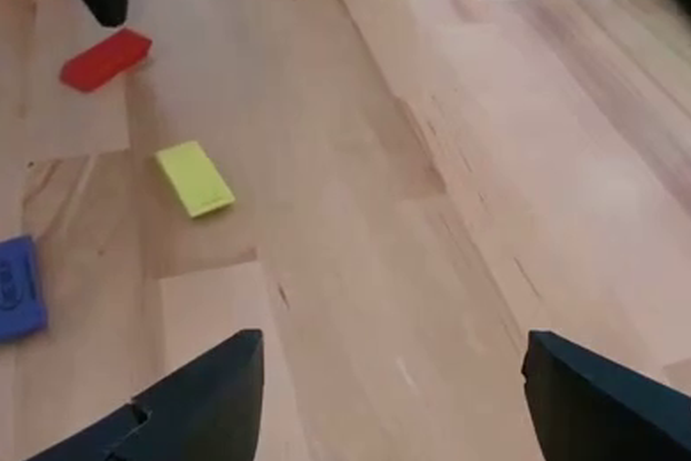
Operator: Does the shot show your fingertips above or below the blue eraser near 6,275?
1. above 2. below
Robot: 2
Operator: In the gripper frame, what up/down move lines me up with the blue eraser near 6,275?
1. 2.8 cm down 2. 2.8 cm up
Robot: 1
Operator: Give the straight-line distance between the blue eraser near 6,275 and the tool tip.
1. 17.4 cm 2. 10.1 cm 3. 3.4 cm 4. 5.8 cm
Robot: 1
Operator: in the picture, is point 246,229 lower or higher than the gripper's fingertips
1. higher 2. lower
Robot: 1
